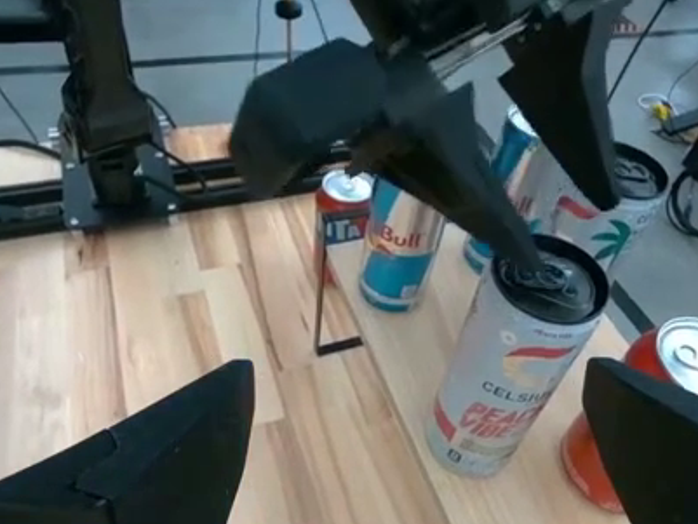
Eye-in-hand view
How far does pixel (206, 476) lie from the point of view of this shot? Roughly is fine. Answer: Roughly 3 in.
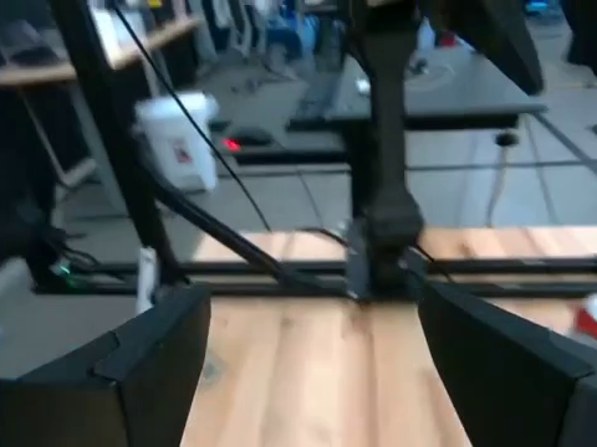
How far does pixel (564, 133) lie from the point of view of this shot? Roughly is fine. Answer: Roughly 113 in.
